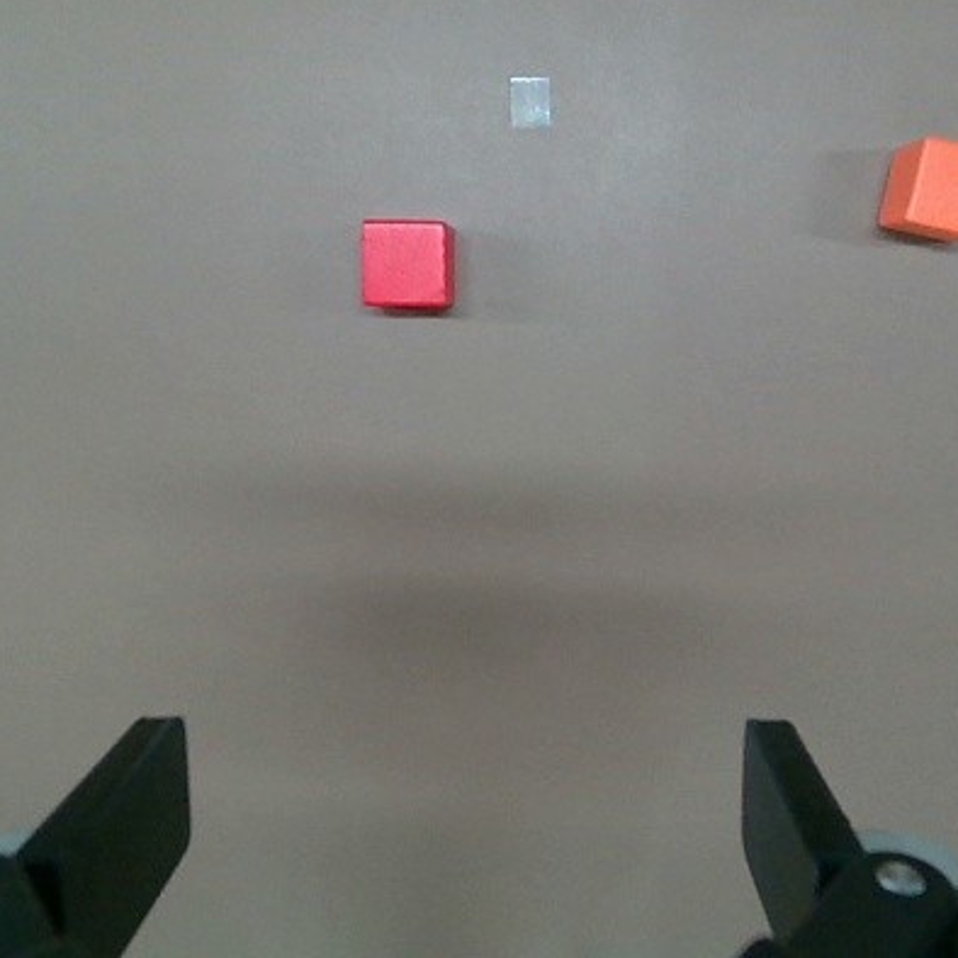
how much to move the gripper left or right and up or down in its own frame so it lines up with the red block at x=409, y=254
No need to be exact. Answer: left: 6 cm, up: 10 cm
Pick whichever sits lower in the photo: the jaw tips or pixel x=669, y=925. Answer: pixel x=669, y=925
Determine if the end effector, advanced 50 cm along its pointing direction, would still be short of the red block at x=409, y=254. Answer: no
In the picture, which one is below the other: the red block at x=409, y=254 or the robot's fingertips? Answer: the robot's fingertips
